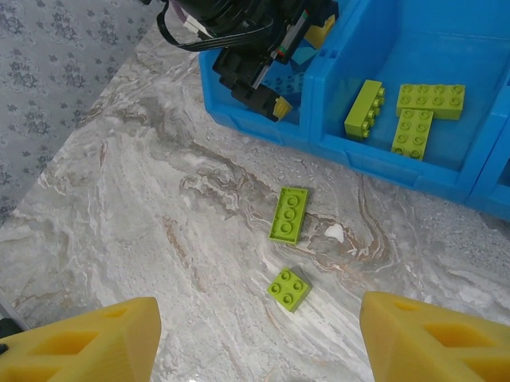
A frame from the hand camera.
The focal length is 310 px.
Best lateral move for the gripper to clear the long lime green brick near (289, 214): left.
Best lateral move for the gripper to line up with the small square lime green brick near (289, 288): right.
Looking at the image, the small square lime green brick near (289, 288) is positioned relative to the long lime green brick near (289, 214) in this vertical direction: down.
